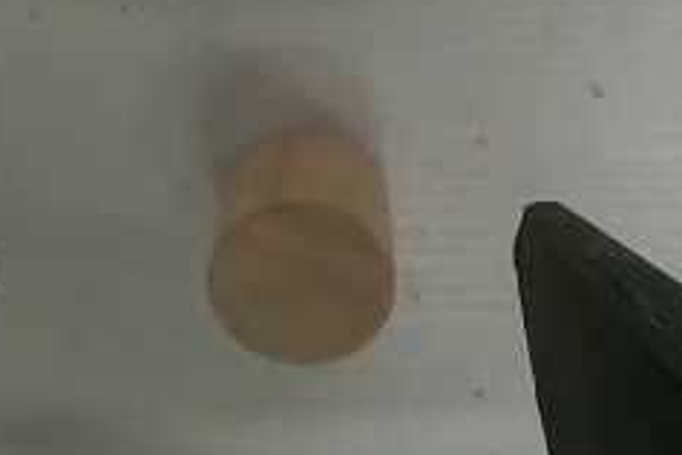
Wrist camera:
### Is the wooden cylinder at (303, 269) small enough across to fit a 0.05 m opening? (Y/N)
Y

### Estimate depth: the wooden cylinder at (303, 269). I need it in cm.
approximately 17.3 cm

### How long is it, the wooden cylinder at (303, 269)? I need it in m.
approximately 0.039 m

